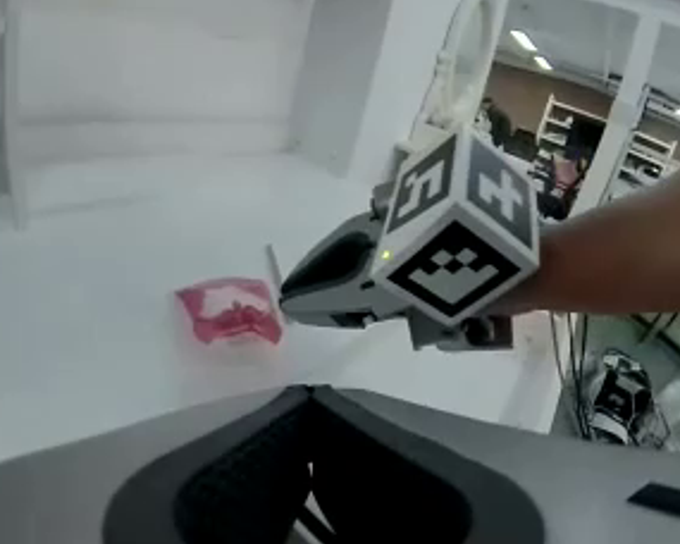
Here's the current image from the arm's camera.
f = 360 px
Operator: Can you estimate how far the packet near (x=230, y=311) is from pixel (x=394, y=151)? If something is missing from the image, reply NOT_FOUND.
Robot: Approximately 4.6 feet.
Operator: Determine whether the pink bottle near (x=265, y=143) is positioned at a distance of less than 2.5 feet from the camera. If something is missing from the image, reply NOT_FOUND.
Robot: NOT_FOUND
